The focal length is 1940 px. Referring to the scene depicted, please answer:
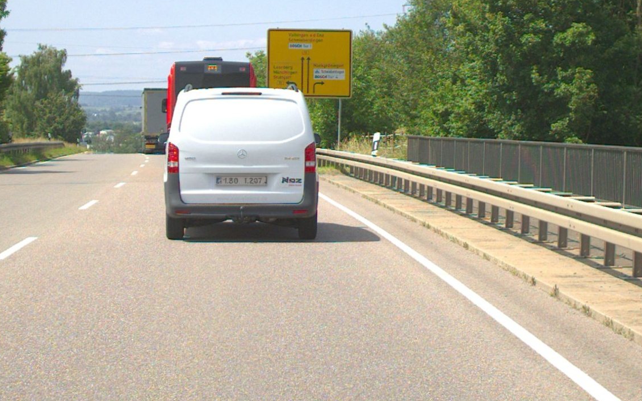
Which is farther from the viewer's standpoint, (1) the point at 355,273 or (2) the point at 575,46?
(2) the point at 575,46

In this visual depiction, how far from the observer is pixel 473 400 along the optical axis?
1038 cm

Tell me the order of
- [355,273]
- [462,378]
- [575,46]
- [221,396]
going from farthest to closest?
[575,46] → [355,273] → [462,378] → [221,396]

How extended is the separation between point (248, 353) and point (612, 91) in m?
38.6

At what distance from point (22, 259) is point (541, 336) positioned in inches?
339

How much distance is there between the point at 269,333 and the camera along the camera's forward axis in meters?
13.6

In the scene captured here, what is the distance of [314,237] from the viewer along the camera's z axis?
952 inches

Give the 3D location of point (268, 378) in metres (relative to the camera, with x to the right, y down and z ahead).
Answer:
(-0.30, 1.02, 11.23)

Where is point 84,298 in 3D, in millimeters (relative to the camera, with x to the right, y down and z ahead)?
(-1964, 808, 16195)

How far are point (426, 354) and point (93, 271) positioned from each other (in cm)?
737

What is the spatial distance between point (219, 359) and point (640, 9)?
142 feet

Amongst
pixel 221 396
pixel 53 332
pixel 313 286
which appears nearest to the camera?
pixel 221 396

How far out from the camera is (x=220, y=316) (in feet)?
48.5

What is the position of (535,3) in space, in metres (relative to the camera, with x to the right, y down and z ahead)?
(5.62, -5.13, 50.87)

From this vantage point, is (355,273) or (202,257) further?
(202,257)

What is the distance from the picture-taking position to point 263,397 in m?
10.5

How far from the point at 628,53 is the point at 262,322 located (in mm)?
38833

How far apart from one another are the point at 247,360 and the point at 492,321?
9.24ft

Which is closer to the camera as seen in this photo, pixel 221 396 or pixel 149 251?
pixel 221 396

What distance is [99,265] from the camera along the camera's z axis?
19704 millimetres

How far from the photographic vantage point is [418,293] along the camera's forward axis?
658 inches

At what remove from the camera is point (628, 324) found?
1366cm

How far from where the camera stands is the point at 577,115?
5075cm
